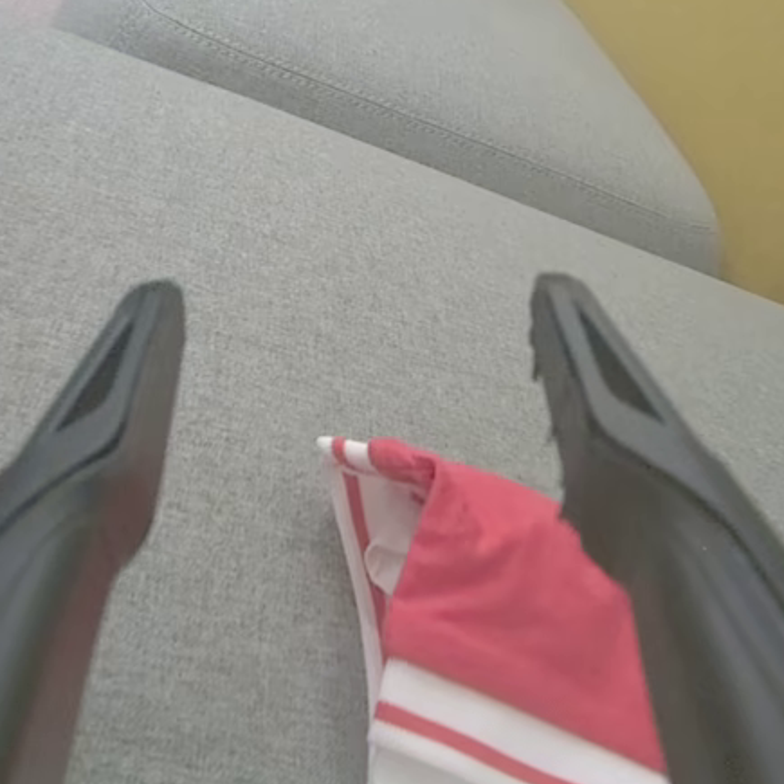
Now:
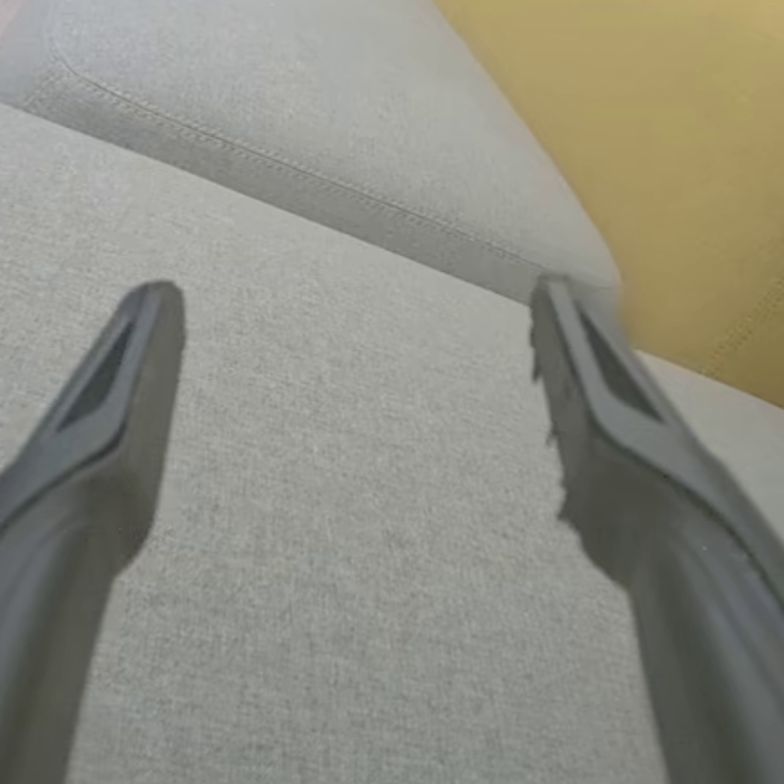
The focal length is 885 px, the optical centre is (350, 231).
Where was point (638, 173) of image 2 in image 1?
[733, 108]
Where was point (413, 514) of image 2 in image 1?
[543, 458]
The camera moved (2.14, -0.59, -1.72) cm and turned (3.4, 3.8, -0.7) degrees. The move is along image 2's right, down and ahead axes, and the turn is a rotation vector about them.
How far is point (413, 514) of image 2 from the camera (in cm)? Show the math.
Match in image 1: (543, 458)
Lens distortion: small
Corrected for the turn = (543, 458) rotated by (-3.4, -3.8, 0.7) degrees = (482, 514)
Parallax in x = 482 - 413 = 69 px
Pixels from centre = 482 - 350 = 132 px
Depth = (focal length * move right - pixels from centre * move ahead) / parallax = (885 * 2.14 - 132 * (-1.72)) / 69 = (1893.9 - (-227.04)) / 69 = 2120.94 / 69 = 30.7 cm
